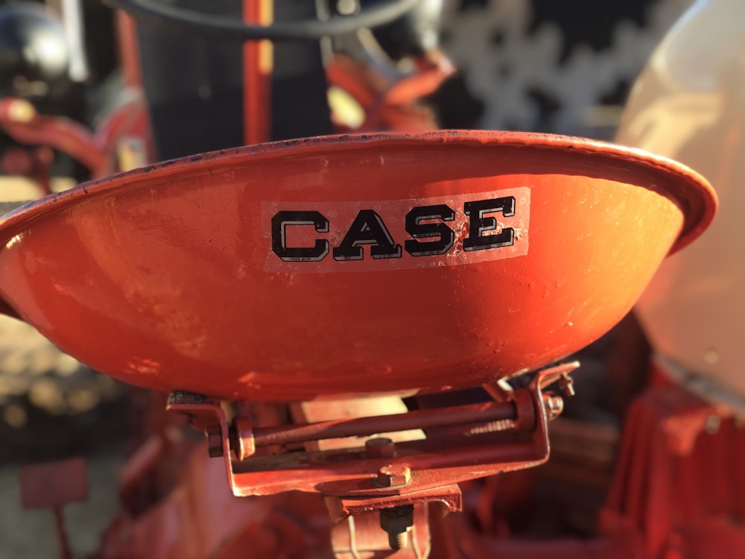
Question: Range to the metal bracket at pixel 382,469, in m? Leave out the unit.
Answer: 0.635

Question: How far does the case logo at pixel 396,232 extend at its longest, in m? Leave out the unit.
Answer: 0.136

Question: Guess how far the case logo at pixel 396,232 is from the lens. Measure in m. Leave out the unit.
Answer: 0.572

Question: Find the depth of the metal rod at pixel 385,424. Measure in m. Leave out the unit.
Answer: 0.653

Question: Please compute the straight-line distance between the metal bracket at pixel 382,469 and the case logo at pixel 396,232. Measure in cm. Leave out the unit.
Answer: 14.8

